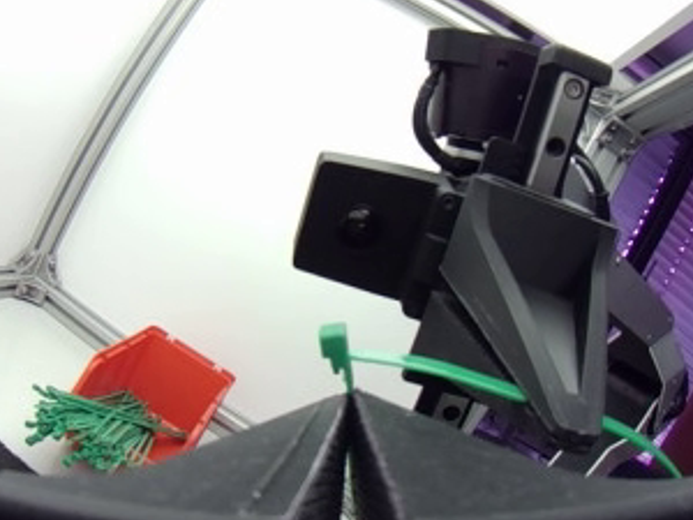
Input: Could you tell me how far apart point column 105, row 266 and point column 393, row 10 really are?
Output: 641 millimetres
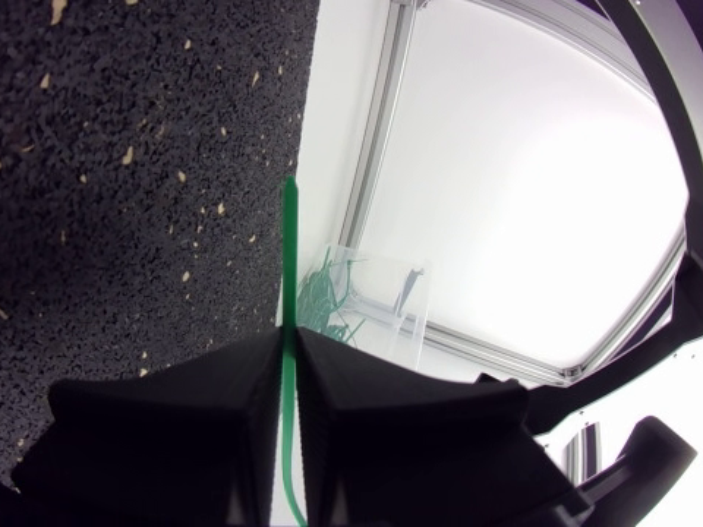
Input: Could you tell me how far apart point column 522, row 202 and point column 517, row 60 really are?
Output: 262 millimetres
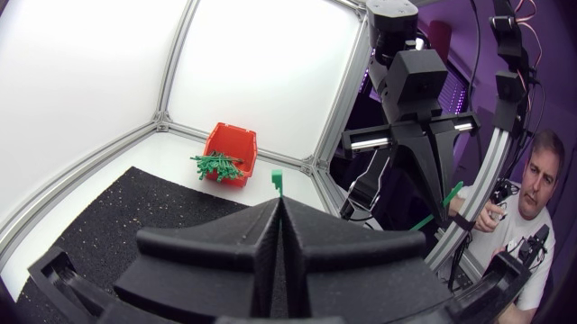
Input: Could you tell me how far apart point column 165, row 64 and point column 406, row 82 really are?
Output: 836 millimetres
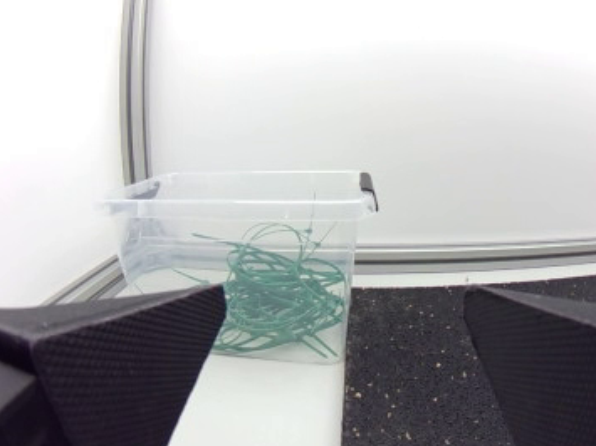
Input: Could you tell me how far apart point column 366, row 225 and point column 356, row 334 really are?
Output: 260 millimetres
